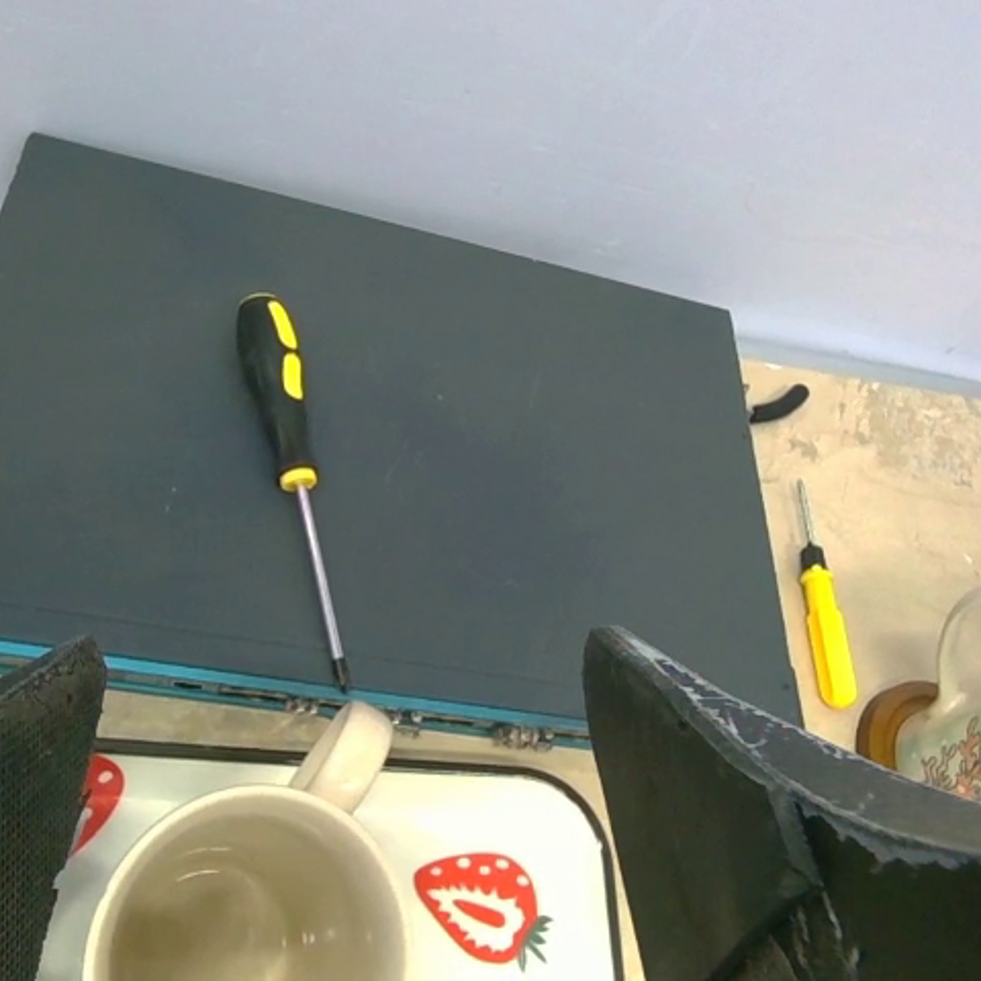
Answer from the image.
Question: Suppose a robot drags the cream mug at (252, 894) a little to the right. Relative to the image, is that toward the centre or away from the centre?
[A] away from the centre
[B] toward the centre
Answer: B

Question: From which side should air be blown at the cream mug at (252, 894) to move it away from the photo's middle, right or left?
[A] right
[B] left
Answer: A

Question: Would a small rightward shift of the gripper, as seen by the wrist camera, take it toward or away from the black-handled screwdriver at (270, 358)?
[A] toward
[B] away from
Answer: B

